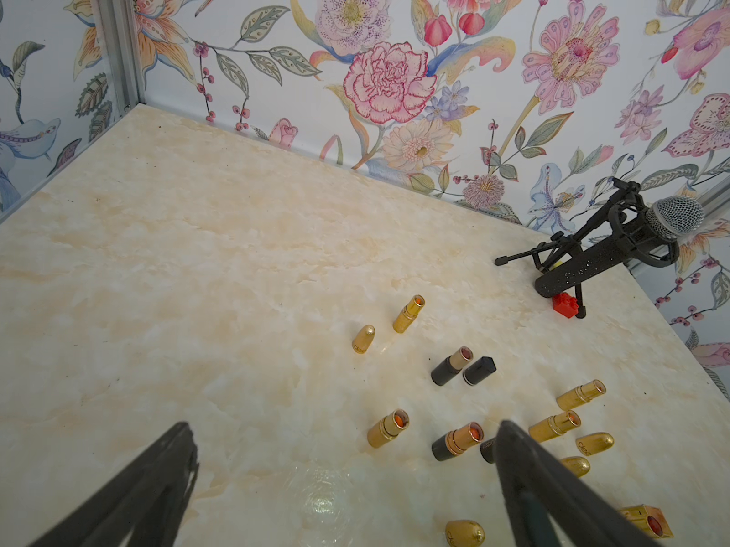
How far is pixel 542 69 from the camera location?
543 mm

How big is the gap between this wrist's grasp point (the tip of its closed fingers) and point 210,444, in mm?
227

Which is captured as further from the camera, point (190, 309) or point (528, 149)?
point (528, 149)

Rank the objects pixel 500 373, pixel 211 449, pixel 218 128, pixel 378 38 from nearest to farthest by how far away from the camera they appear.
pixel 211 449
pixel 500 373
pixel 378 38
pixel 218 128

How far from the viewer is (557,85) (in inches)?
22.13

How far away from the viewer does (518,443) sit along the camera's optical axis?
8.7cm

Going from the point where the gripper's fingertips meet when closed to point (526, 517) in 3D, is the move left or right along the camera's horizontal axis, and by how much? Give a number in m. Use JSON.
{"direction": "right", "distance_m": 0.048}

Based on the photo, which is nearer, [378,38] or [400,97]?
[378,38]

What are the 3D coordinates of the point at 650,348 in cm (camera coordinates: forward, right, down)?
(60.6, 52.6, 13.0)

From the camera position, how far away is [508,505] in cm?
9.3

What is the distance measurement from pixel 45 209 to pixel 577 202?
0.95 meters

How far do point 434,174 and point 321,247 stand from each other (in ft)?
1.16

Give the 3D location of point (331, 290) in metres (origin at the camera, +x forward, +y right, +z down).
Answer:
(0.411, -0.047, 0.021)

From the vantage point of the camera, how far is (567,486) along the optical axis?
0.235 ft

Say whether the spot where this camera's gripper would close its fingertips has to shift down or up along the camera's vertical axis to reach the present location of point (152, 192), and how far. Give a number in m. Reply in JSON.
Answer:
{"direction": "up", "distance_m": 0.153}

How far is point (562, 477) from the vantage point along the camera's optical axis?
0.07m

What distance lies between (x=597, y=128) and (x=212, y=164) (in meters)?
0.72

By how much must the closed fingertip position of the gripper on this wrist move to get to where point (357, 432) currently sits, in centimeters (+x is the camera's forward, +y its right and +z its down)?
(21.8, -0.2, 10.2)

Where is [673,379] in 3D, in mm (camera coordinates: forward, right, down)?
(572, 532, 171)

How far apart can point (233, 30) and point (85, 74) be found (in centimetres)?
22.9

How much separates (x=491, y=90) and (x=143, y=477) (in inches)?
26.34

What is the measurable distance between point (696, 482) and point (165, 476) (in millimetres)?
645

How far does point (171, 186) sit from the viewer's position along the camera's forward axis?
0.42 meters

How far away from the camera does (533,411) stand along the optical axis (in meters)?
0.41

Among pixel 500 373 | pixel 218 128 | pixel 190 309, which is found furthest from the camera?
pixel 218 128

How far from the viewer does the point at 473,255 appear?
1.928 ft
